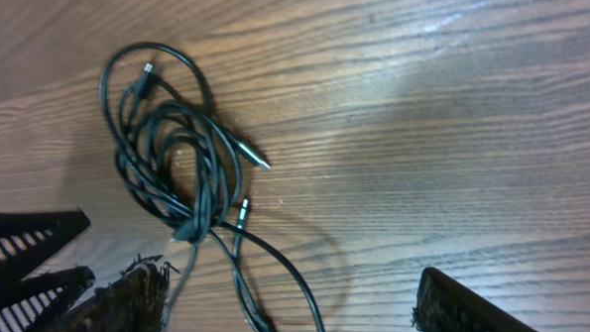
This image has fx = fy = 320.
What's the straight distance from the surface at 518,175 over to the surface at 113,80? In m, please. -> 0.313 m.
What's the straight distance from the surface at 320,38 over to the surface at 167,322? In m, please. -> 0.314 m.
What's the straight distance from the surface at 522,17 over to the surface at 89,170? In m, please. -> 0.367 m.
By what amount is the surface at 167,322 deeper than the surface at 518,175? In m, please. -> 0.149 m.
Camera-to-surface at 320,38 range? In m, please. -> 0.206 m.
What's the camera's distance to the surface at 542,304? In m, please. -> 0.196 m.
